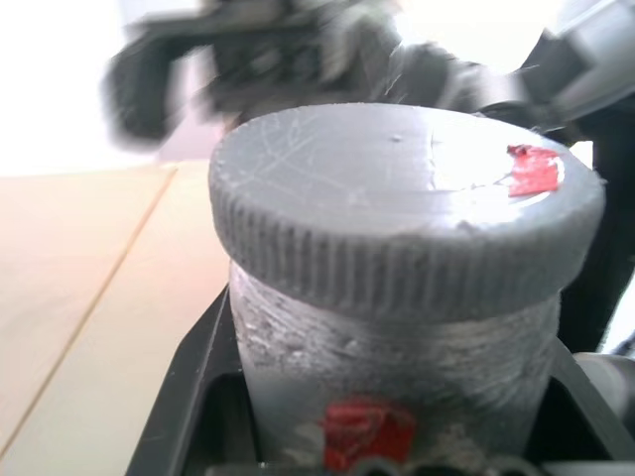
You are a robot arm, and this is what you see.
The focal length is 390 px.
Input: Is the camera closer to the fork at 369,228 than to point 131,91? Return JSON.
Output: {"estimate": null}
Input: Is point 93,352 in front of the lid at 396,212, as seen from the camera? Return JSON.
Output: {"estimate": false}
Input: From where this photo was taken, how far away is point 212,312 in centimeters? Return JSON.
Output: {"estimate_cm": 7.3}
